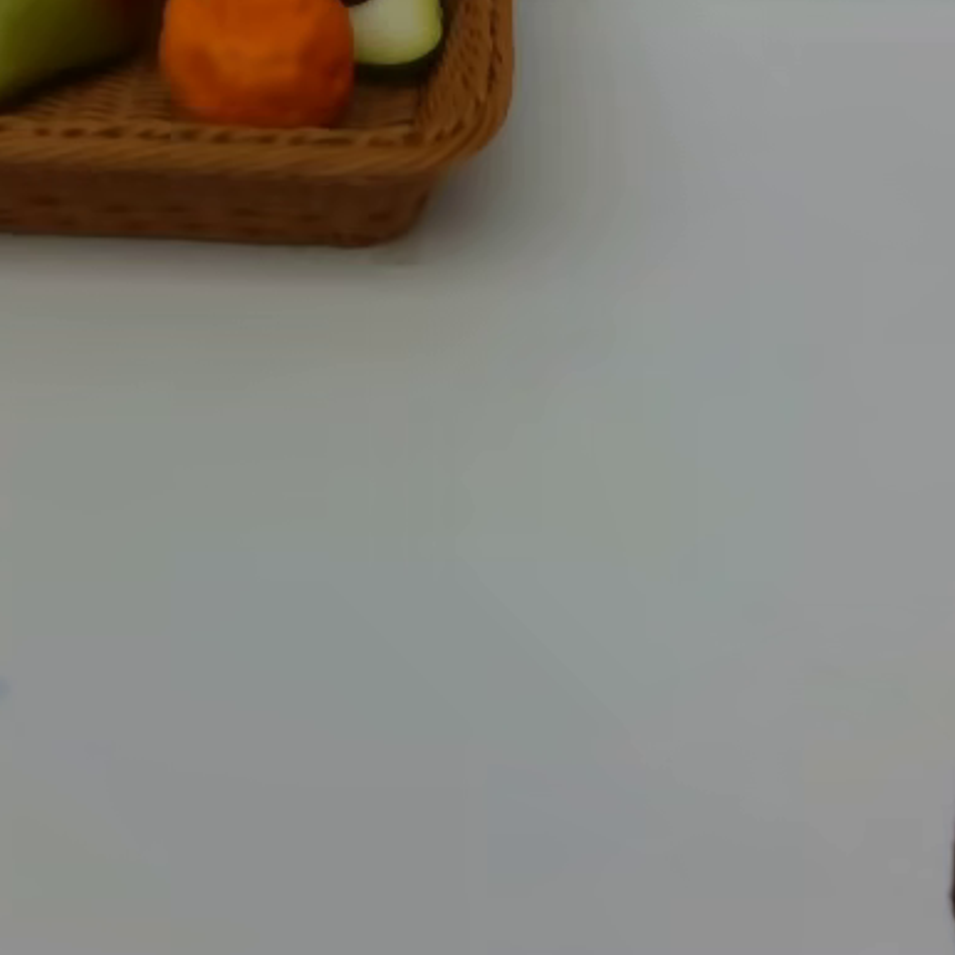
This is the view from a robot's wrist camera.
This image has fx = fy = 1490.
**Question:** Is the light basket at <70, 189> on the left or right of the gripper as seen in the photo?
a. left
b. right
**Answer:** a

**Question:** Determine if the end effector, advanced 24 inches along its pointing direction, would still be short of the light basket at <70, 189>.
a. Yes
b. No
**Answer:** b

